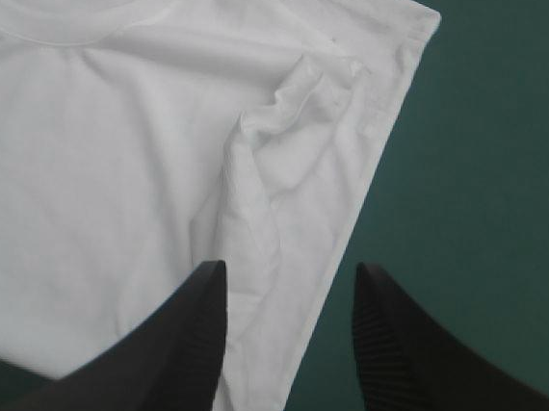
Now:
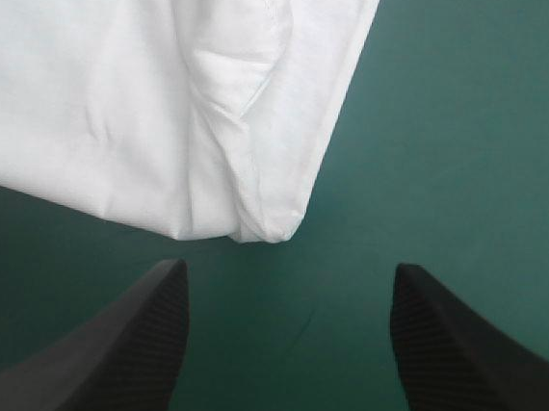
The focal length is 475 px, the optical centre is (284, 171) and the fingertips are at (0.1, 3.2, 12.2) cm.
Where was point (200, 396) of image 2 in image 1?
out of view
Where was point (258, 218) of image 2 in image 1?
out of view
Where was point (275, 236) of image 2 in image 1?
out of view
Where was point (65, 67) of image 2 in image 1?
[103, 283]
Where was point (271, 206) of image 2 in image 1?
[256, 401]
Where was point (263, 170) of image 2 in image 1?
[252, 371]
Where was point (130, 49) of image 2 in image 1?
[155, 270]
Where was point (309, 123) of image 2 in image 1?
[291, 331]
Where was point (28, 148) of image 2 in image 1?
[66, 345]
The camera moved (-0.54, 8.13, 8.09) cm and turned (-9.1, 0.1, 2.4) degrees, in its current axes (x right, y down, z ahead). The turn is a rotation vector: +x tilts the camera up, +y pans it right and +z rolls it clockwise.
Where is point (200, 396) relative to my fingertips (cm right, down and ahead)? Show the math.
Same point in image 1: out of view, so can't triangulate
Depth by eye ≈ 26.1 cm
Right of the camera = (x - centre x) * depth / focal length = (200 - 284) * 26.1 / 475 = -4.6 cm
Down from the camera = (y - centre y) * depth / focal length = (396 - 171) * 26.1 / 475 = 12.4 cm
From the fingertips = (right, down, depth) - fingertips = (-4.6, 12.4, 26.1) - (0.1, 3.2, 12.2) = (-4.7, 9.2, 13.9) cm
Between the fingers? no
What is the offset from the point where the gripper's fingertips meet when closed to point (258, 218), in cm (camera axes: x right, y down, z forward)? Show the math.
Same point in image 1: out of view, so can't triangulate
Depth by eye ≈ 24.9 cm
Right of the camera = (x - centre x) * depth / focal length = (258 - 284) * 24.9 / 475 = -1.4 cm
Down from the camera = (y - centre y) * depth / focal length = (218 - 171) * 24.9 / 475 = 2.5 cm
From the fingertips = (right, down, depth) - fingertips = (-1.4, 2.5, 24.9) - (0.1, 3.2, 12.2) = (-1.5, -0.7, 12.7) cm
Between the fingers? no
